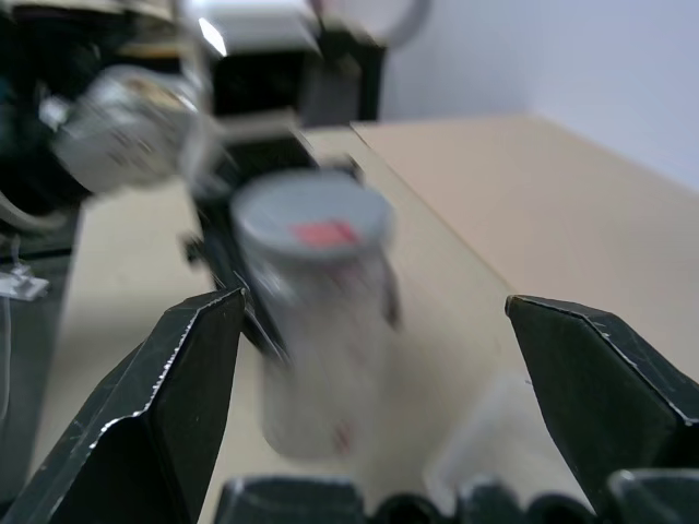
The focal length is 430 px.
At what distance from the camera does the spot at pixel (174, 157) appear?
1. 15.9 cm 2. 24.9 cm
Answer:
2.
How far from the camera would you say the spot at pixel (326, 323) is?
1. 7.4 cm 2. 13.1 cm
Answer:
2.
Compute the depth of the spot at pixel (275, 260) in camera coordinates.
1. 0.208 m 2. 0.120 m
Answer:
2.
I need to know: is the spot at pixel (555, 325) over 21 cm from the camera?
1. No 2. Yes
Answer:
1.
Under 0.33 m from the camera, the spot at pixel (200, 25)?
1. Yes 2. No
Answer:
1.
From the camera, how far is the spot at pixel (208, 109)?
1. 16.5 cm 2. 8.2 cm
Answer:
1.
